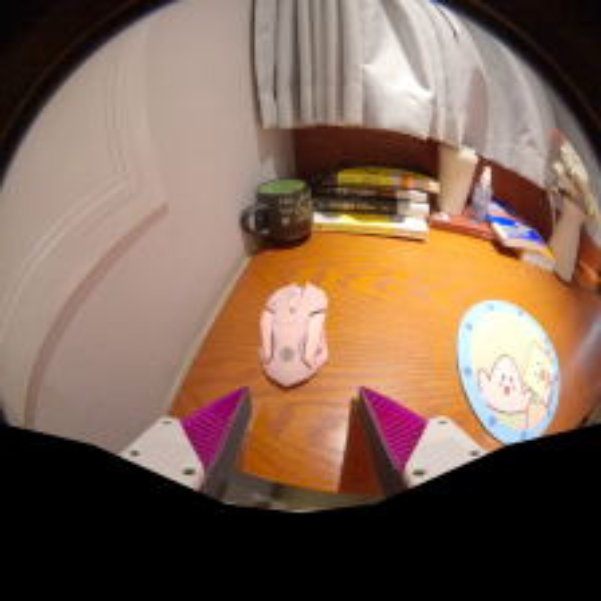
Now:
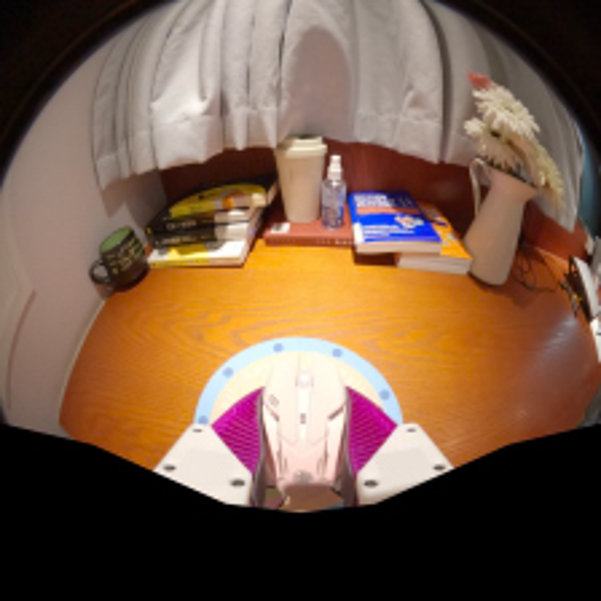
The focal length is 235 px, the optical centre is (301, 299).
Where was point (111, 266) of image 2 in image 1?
[281, 215]
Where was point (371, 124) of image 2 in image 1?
[493, 146]
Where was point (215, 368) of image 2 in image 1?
[457, 323]
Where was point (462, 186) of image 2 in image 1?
[540, 204]
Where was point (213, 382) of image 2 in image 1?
[461, 335]
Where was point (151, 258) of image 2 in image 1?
[317, 220]
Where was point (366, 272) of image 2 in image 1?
[507, 260]
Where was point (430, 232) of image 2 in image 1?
[536, 236]
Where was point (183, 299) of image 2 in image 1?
[383, 263]
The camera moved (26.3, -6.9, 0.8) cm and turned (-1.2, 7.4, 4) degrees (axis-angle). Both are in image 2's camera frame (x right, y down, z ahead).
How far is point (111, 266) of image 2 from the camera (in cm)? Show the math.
Match in image 1: (281, 215)
Lens distortion: too large to triangulate
Estimated depth ≈ 31.5 cm
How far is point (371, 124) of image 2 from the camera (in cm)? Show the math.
Match in image 1: (493, 146)
Lens distortion: too large to triangulate
Estimated depth ≈ 34.4 cm
